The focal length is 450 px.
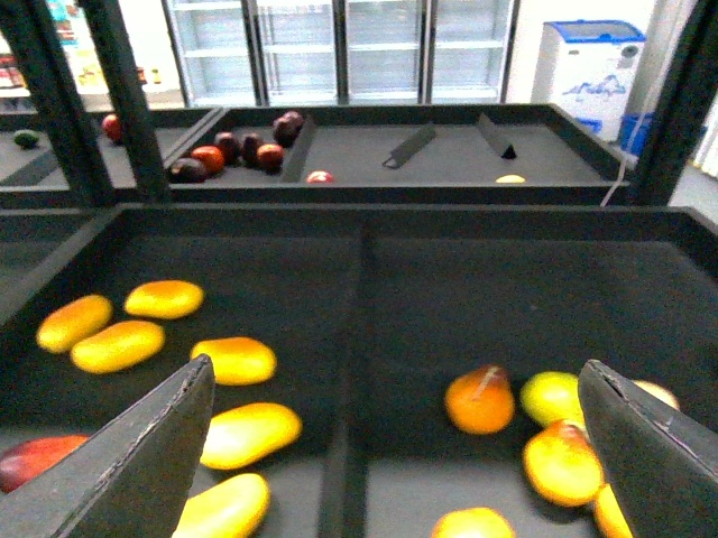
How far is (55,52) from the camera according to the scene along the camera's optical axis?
0.777 m

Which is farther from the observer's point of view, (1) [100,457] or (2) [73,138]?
(2) [73,138]

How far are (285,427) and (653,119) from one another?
2.901 ft

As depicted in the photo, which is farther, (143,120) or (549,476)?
(143,120)

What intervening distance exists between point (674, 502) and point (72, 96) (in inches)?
40.07

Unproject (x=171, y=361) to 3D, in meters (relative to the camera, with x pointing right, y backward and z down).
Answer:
(-0.270, -0.638, 0.125)

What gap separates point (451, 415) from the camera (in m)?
0.529

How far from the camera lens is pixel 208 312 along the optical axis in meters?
0.733

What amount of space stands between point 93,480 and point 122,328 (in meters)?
0.638

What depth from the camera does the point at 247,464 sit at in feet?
1.541

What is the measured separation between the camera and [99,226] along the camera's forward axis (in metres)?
0.858

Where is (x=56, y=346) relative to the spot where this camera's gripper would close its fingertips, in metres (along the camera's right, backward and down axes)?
(-0.442, -0.534, 0.082)

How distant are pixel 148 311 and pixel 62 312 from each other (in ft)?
0.409

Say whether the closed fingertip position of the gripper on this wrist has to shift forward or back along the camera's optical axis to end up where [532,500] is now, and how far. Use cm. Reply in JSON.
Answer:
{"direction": "forward", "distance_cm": 35.3}

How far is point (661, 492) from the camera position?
0.252 feet

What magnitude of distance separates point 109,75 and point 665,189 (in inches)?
43.40

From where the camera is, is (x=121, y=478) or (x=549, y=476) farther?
(x=549, y=476)

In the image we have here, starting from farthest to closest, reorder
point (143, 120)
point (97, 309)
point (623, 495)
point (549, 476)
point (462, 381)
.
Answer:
point (143, 120) > point (97, 309) > point (462, 381) > point (549, 476) > point (623, 495)

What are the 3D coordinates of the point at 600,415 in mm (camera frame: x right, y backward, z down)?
(50, -92, 29)

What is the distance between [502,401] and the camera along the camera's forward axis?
20.42 inches

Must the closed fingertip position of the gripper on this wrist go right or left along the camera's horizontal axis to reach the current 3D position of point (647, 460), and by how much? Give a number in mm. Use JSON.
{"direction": "right", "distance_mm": 44}

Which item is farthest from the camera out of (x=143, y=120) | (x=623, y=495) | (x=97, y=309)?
(x=143, y=120)

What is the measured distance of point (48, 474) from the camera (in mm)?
64

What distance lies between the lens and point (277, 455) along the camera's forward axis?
1.632 ft

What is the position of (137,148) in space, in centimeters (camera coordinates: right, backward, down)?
(-44.6, -89.1, -25.3)

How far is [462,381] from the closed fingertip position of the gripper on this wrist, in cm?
47.5

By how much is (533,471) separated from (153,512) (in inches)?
18.25
